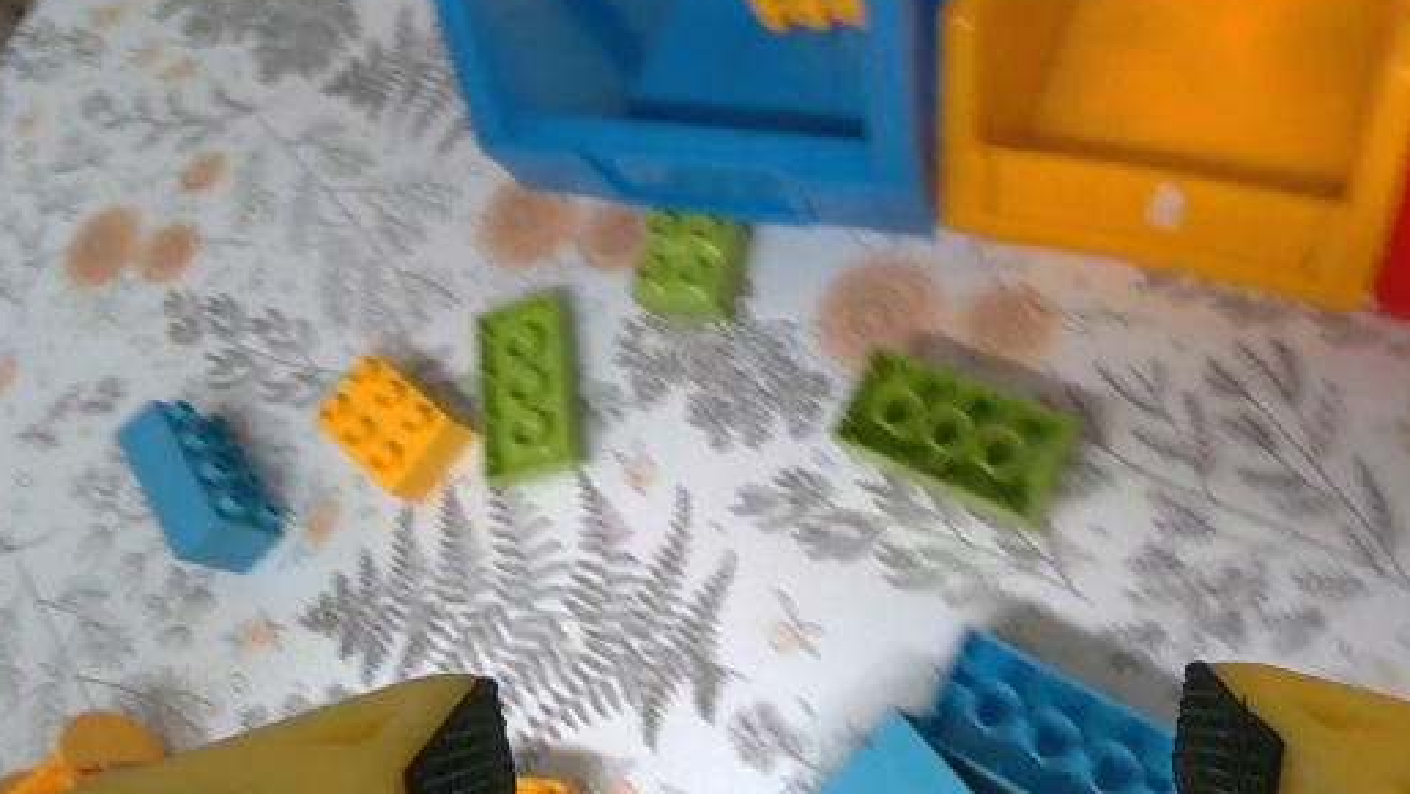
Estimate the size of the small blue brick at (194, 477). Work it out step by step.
Real size ≈ 6.9 cm
Edge pixels: (151, 402), (247, 568)
Apparent size = √((247 − 151)² + (568 − 402)²) = 192 px
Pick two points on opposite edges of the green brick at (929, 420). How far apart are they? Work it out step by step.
Real size ≈ 6.4 cm
Edge pixels: (856, 389), (1055, 475)
Apparent size = √((1055 − 856)² + (475 − 389)²) = 217 px
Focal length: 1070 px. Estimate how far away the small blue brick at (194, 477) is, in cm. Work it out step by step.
Depth = focal length × real size / apparent size = 1070 × 6.9 / 192 = 38.5 cm
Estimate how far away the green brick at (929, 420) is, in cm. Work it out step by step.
Depth = focal length × real size / apparent size = 1070 × 6.4 / 217 = 31.6 cm
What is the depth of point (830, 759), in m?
0.300
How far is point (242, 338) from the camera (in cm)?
42.4
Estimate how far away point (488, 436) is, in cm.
36.0
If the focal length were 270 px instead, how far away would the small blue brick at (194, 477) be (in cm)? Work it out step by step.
Depth = focal length × real size / apparent size = 270 × 6.9 / 192 = 9.7 cm
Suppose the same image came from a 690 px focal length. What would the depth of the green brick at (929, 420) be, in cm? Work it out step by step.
Depth = focal length × real size / apparent size = 690 × 6.4 / 217 = 20.4 cm
